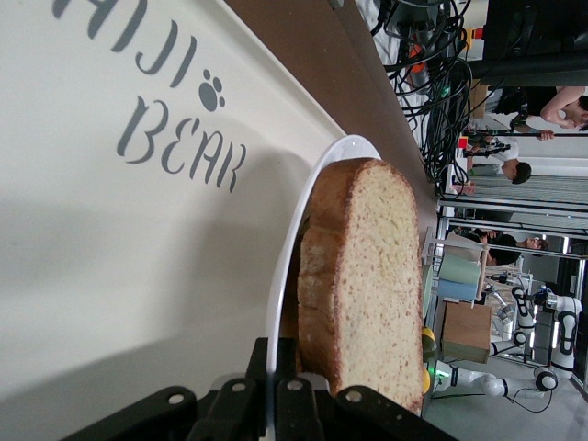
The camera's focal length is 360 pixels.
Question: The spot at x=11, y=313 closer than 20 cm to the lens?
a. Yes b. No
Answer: a.

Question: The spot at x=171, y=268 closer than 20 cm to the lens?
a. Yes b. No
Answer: a.

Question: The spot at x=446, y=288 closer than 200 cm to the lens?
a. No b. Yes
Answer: b.

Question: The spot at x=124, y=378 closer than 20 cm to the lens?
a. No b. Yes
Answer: b.

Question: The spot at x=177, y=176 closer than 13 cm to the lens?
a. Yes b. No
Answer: b.

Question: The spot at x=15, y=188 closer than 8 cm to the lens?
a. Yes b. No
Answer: b.

